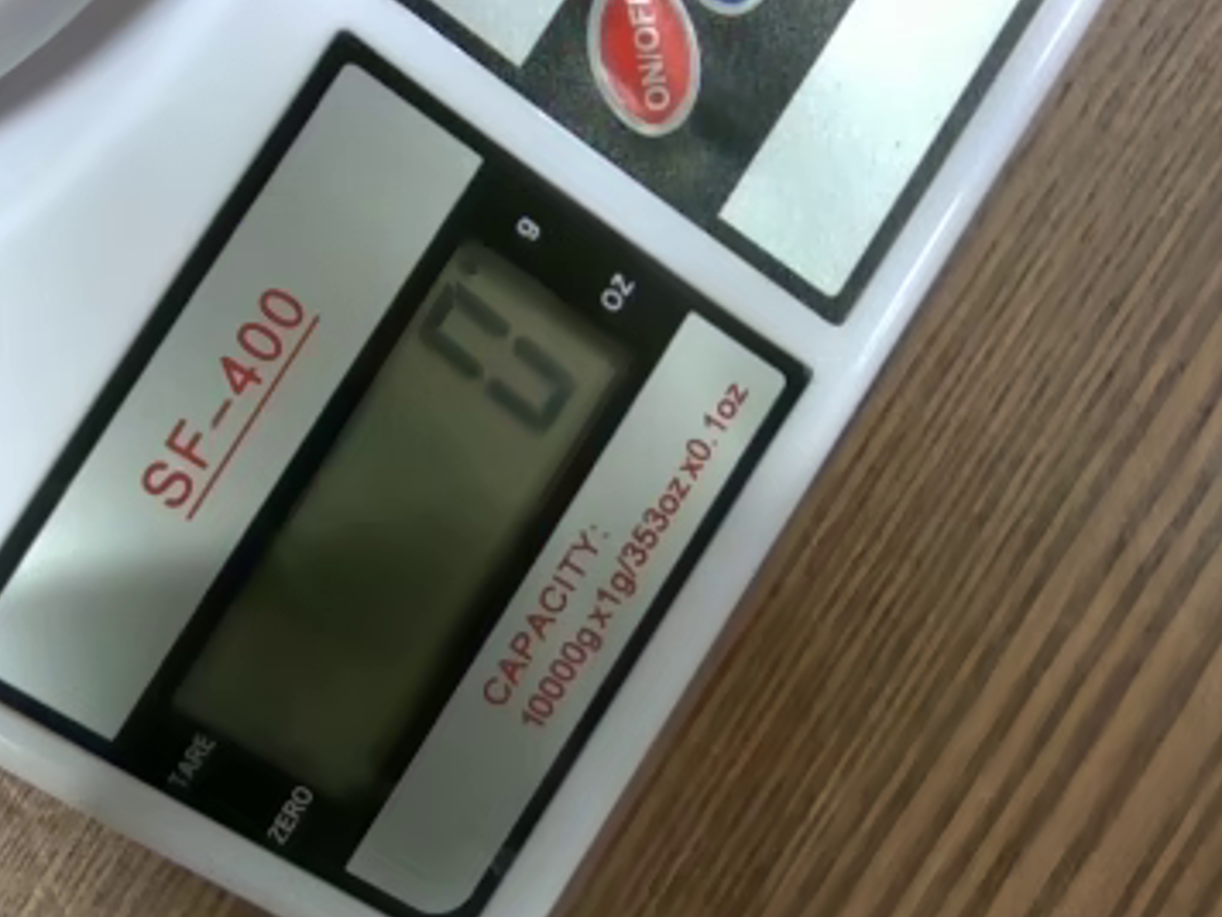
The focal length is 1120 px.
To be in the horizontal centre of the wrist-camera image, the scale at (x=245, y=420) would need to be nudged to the right.
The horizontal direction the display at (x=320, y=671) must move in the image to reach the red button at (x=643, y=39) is right.
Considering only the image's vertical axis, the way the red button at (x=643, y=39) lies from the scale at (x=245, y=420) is up.
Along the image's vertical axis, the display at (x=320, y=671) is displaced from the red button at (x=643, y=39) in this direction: down.
